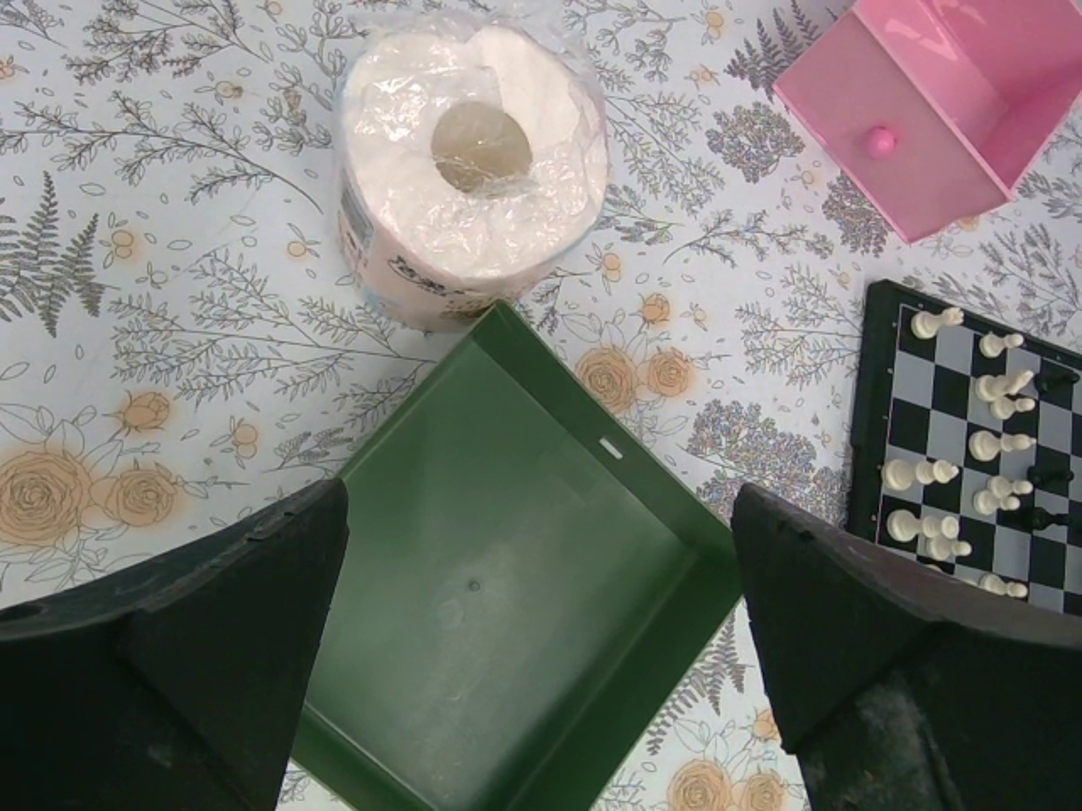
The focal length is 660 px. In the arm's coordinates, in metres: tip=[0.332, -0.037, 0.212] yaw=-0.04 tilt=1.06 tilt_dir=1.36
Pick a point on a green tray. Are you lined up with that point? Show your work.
Green tray: at (535, 583)
Spot straight below the gripper: (420, 511)
Gap right in the picture ≈ 0.062 m
Gap up in the picture ≈ -0.037 m
Picture right, in the arm's axes = (cos(yaw), sin(yaw)) = (cos(-0.04), sin(-0.04)) = (0.999, -0.040)
Picture up, in the arm's axes = (-sin(yaw), cos(yaw)) = (0.040, 0.999)
Move = gap right × picture right + gap up × picture up = 0.062 × (0.999, -0.040) + (-0.037) × (0.040, 0.999) = (0.060, -0.039) m
Goal = tip + move = (0.332, -0.037) + (0.060, -0.039) = (0.392, -0.076) m
Length of the move = √(0.060² + (-0.039)²) = 0.072 m
Lined up (within 0.02 m)? 0.072 ≥ 0.02, so no
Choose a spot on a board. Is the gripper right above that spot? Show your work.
Board: at (918, 413)
Spot straight below the gripper: (420, 511)
Gap right in the picture ≈ 0.314 m
Gap up in the picture ≈ 0.068 m
Picture right, in the arm's axes = (cos(yaw), sin(yaw)) = (cos(-0.04), sin(-0.04)) = (0.999, -0.040)
Picture up, in the arm's axes = (-sin(yaw), cos(yaw)) = (0.040, 0.999)
Move = gap right × picture right + gap up × picture up = 0.314 × (0.999, -0.040) + 0.068 × (0.040, 0.999) = (0.316, 0.055) m
Goal = tip + move = (0.332, -0.037) + (0.316, 0.055) = (0.648, 0.018) m
Length of the move = √(0.316² + 0.055²) = 0.321 m
Lined up (within 0.02 m)? 0.321 ≥ 0.02, so no
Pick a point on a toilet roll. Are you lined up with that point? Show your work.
Toilet roll: at (475, 151)
Spot straight below the gripper: (420, 511)
Gap right in the picture ≈ 0.001 m
Gap up in the picture ≈ 0.138 m
Picture right, in the arm's axes = (cos(yaw), sin(yaw)) = (cos(-0.04), sin(-0.04)) = (0.999, -0.040)
Picture up, in the arm's axes = (-sin(yaw), cos(yaw)) = (0.040, 0.999)
Move = gap right × picture right + gap up × picture up = 0.001 × (0.999, -0.040) + 0.138 × (0.040, 0.999) = (0.007, 0.138) m
Goal = tip + move = (0.332, -0.037) + (0.007, 0.138) = (0.339, 0.101) m
Length of the move = √(0.007² + 0.138²) = 0.138 m
Lined up (within 0.02 m)? 0.138 ≥ 0.02, so no
